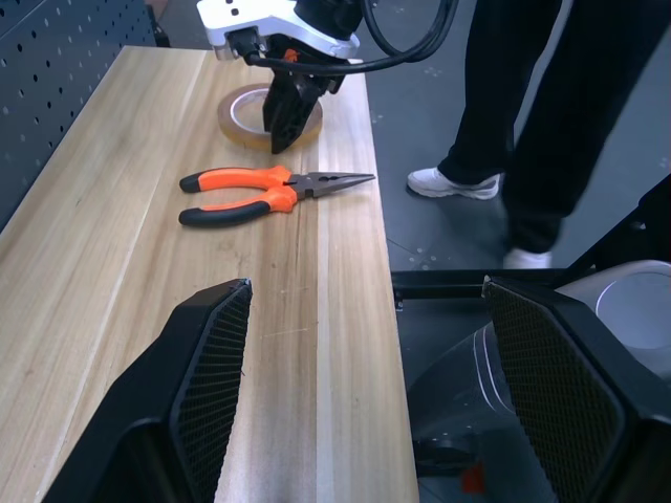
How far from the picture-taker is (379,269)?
0.309 metres

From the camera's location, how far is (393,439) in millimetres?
234

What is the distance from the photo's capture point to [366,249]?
1.048ft

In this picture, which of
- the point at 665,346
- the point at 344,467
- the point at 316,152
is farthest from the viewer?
the point at 316,152

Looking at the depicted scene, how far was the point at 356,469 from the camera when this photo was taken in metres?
0.222

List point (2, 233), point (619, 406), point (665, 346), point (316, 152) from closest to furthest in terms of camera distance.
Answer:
point (619, 406) → point (665, 346) → point (2, 233) → point (316, 152)

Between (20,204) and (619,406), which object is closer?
(619,406)

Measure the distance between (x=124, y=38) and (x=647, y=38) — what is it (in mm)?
787

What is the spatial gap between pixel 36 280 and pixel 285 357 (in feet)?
0.594

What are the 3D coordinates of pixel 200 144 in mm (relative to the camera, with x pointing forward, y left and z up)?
(387, 127, 104)

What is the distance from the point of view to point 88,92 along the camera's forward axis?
41.7 centimetres

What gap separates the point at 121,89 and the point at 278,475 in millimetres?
414

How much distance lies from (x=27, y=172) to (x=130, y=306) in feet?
0.534

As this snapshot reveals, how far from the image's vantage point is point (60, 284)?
10.94 inches

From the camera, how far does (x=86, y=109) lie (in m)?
0.406

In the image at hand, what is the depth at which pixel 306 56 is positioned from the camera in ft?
0.973

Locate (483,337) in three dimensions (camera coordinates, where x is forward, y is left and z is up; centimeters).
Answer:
(38.8, -14.0, -7.9)

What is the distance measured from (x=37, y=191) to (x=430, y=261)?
0.926 meters

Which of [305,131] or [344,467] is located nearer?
[344,467]

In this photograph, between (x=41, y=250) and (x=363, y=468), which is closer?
(x=363, y=468)

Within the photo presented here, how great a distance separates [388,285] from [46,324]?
0.227 m

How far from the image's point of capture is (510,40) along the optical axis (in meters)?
0.838

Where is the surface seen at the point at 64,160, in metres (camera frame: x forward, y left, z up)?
(0.356, 0.237, 0.082)
